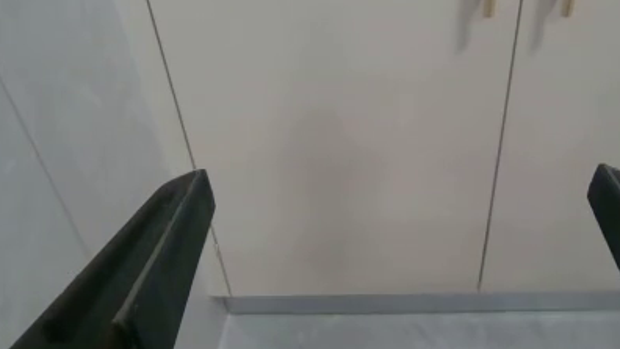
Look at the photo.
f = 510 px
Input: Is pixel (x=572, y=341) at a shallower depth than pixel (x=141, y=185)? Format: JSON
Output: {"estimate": false}
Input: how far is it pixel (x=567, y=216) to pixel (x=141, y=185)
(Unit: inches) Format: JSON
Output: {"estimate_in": 22.4}
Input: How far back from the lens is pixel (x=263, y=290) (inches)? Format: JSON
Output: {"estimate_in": 32.4}
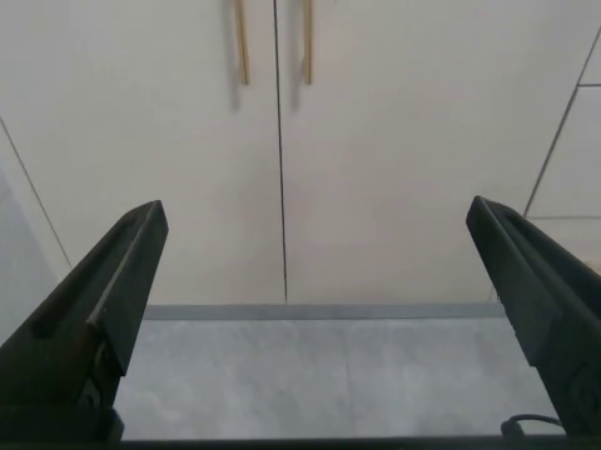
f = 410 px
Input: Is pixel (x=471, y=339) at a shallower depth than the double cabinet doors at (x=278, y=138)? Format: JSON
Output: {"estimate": false}
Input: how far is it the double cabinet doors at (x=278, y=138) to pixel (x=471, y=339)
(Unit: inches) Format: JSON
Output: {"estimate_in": 25.2}
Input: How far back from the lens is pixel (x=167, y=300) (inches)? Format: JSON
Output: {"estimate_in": 32.0}
